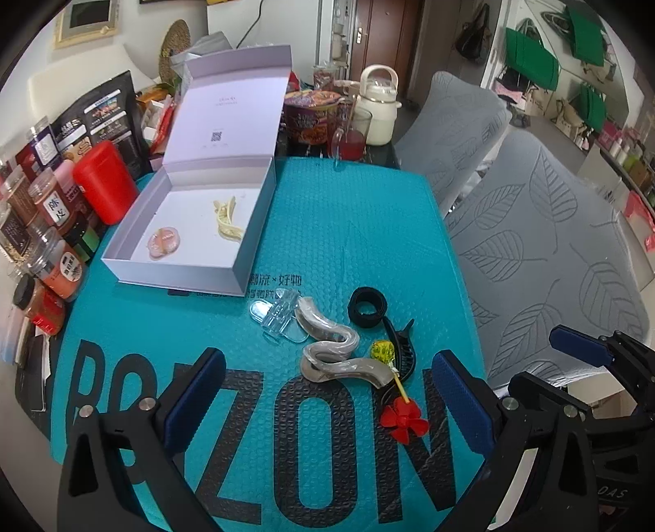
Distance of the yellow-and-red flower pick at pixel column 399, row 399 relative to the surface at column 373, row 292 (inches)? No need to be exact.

5

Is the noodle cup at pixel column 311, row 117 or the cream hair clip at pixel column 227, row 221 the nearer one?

cream hair clip

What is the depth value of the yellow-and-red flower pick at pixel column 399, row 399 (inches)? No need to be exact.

8

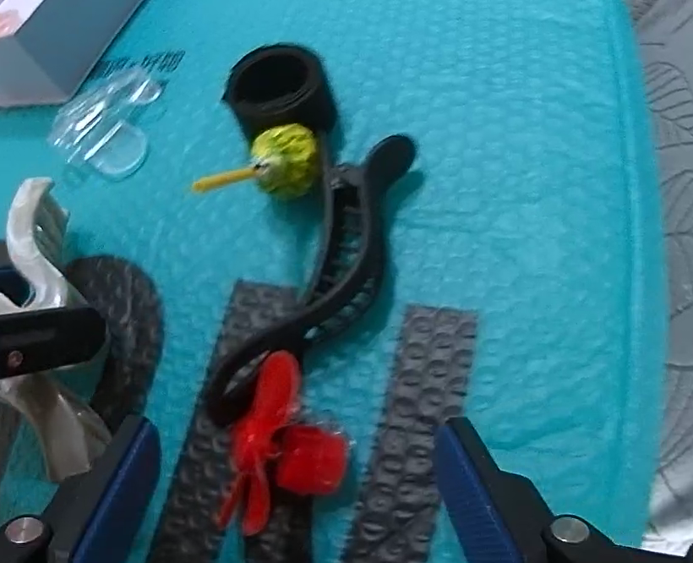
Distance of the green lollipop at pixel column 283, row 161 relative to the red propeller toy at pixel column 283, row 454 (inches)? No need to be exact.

4

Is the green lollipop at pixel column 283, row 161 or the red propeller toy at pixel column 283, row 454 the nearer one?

red propeller toy

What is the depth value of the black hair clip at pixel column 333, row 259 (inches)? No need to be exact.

7

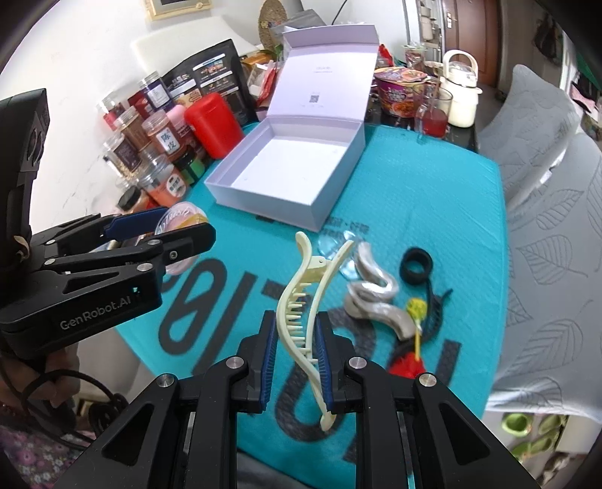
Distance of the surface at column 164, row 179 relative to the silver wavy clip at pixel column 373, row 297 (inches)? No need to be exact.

17

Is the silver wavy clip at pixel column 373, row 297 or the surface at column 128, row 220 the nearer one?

surface at column 128, row 220

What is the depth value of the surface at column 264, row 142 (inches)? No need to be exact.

19

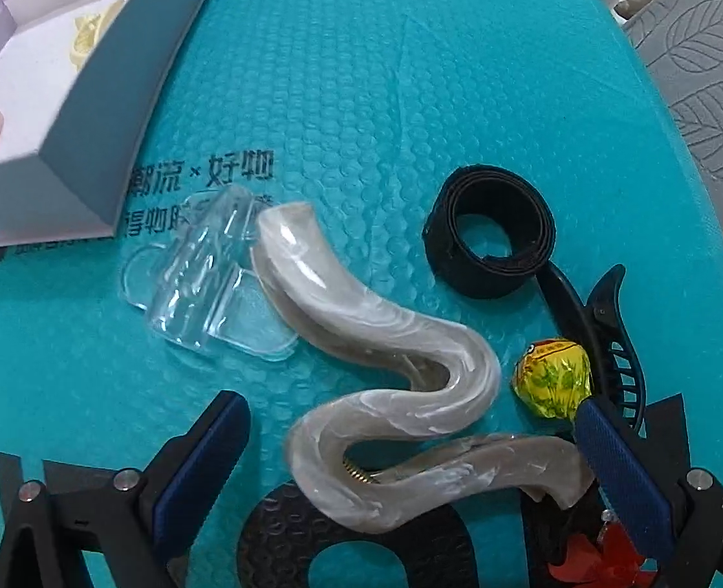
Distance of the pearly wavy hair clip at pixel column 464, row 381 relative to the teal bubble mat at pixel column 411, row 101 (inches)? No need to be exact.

5

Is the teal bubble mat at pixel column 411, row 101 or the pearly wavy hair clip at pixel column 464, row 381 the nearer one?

pearly wavy hair clip

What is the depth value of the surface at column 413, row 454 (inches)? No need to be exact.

5

